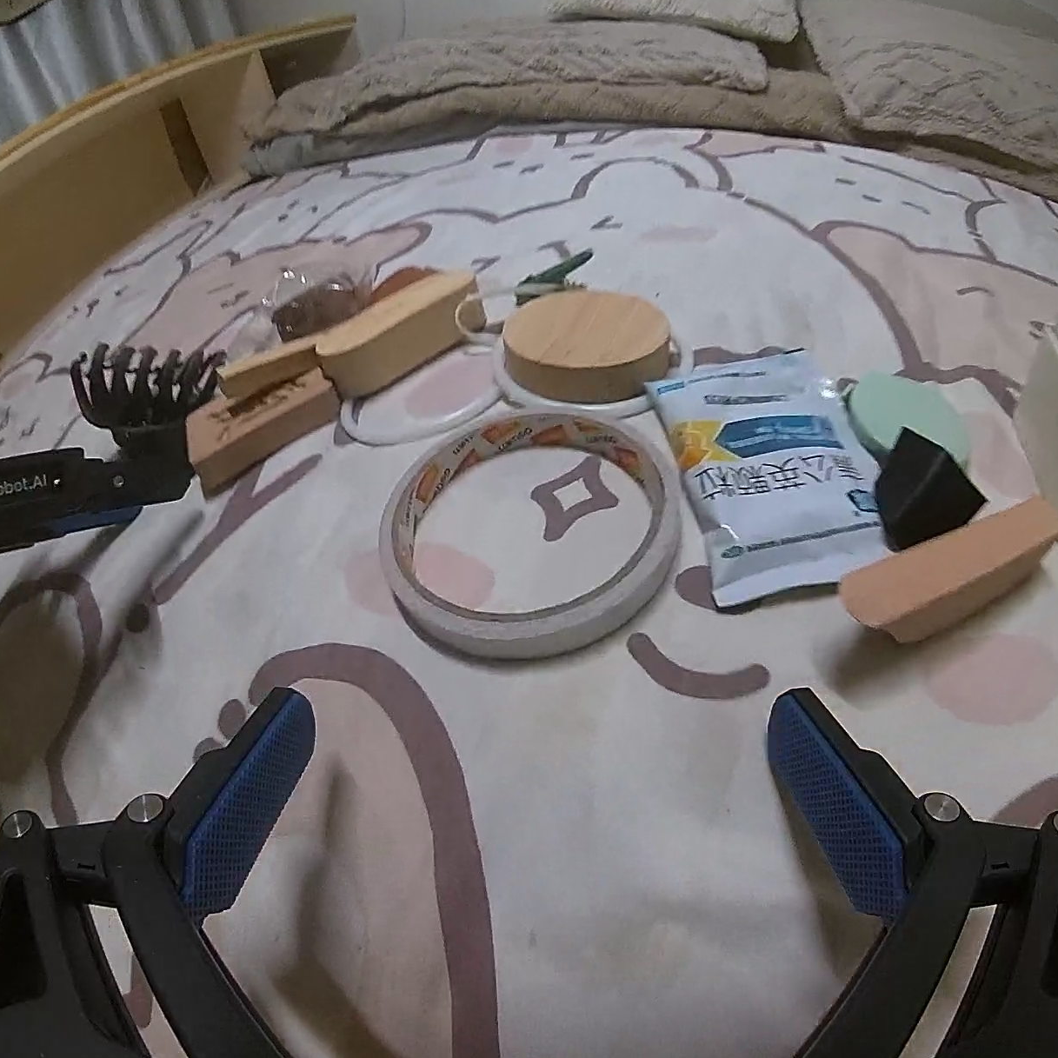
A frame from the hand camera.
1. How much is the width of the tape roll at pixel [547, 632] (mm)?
86 mm
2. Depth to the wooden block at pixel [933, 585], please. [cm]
10.0 cm
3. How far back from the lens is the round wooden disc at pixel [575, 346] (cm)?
18.9 cm
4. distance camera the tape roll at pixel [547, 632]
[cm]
12.9 cm
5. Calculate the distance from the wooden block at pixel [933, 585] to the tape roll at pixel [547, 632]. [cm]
9.4 cm
